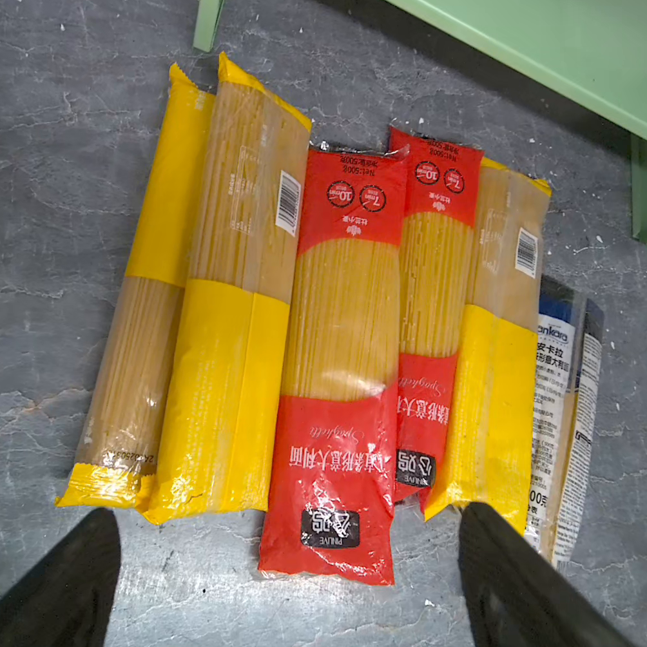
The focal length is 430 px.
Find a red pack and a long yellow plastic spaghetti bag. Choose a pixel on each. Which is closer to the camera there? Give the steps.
Red pack: pixel (332, 466), depth ≈ 27.7 cm
Long yellow plastic spaghetti bag: pixel (212, 475), depth ≈ 24.5 cm
Comparison: 24.5 < 27.7
Closer to the camera: long yellow plastic spaghetti bag
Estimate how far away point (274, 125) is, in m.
0.299
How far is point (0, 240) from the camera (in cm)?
27.5
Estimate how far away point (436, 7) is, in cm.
25.7
